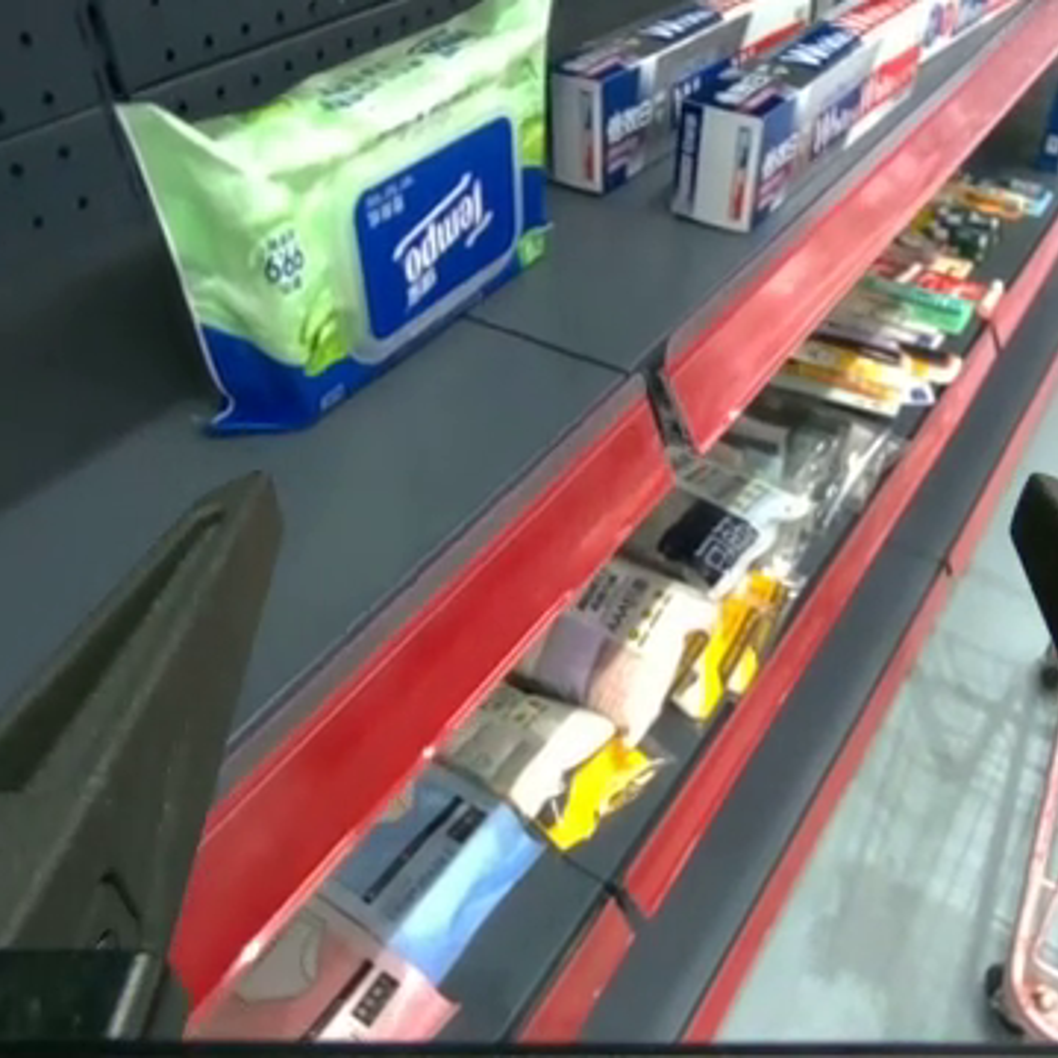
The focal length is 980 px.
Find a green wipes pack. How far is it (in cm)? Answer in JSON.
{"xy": [351, 195], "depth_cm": 32.6}
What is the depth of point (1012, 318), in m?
1.21
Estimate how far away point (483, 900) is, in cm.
65.1
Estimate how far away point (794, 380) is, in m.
1.05
